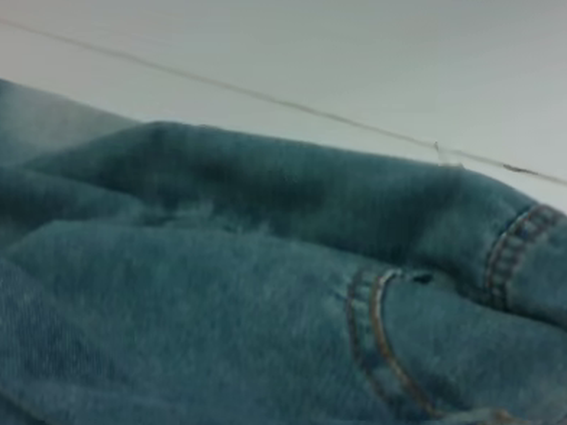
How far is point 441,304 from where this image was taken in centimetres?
27.9

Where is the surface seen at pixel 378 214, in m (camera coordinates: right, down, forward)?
(0.033, 0.001, 0.307)

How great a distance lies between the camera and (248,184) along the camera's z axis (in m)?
0.330

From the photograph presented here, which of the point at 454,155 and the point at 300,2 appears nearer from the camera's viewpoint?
the point at 454,155

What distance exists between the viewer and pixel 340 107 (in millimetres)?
482

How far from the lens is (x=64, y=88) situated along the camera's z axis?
510 millimetres

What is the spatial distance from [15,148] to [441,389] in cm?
22.5

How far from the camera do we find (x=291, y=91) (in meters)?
0.506

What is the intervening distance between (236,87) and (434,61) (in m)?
0.133

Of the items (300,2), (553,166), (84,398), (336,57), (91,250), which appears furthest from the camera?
(300,2)

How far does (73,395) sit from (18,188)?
4.90 inches

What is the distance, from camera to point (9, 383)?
251 millimetres

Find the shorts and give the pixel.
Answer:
[248,298]

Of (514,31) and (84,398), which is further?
(514,31)

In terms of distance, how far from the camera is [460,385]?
0.256 m

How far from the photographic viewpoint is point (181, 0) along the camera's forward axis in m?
0.682

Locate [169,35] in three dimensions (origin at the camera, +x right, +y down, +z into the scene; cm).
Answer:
(-7.9, -12.3, 60.1)

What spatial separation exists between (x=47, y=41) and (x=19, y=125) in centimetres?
21.4
